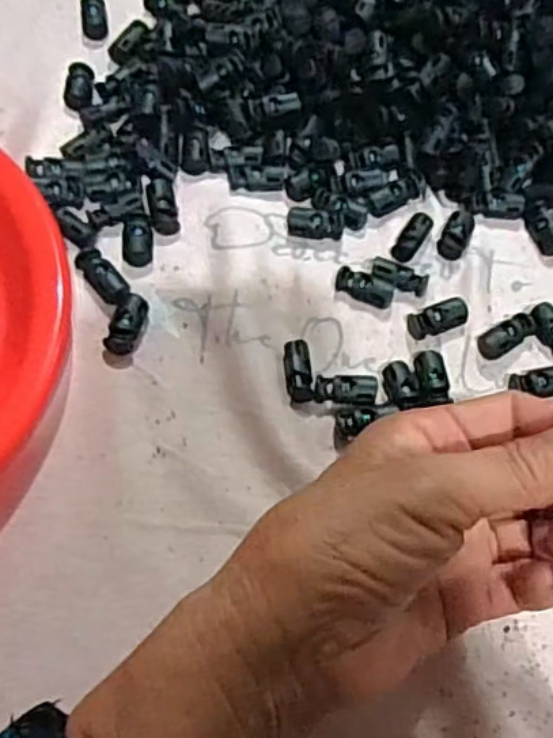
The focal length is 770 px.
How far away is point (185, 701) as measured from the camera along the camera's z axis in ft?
0.66

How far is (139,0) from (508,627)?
39.1 centimetres

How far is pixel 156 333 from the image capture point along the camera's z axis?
0.36m

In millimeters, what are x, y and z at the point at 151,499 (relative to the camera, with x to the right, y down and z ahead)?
(-50, 55, 313)

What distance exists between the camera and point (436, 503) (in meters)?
0.21

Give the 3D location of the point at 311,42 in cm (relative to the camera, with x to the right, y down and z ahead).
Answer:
(2.0, -15.9, 41.0)

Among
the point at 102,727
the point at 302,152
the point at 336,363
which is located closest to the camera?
the point at 102,727

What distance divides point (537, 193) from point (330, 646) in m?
0.27

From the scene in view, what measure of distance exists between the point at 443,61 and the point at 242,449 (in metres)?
0.23

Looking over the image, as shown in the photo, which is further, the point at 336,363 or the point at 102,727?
the point at 336,363

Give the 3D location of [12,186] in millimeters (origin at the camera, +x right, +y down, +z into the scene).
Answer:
(-117, -78, 372)

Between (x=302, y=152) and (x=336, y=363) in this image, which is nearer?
(x=336, y=363)

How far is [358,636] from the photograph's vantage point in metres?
0.21

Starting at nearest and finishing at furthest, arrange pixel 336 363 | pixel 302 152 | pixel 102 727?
pixel 102 727
pixel 336 363
pixel 302 152

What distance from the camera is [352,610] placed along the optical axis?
0.670 ft

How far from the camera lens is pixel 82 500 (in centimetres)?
31.2

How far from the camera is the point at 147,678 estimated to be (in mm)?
205

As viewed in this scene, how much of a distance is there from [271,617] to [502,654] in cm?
12.3

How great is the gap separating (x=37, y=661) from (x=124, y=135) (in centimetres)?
25.6

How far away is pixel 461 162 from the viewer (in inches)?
15.73

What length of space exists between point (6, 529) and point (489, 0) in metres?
0.34

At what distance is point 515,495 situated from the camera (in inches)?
8.51
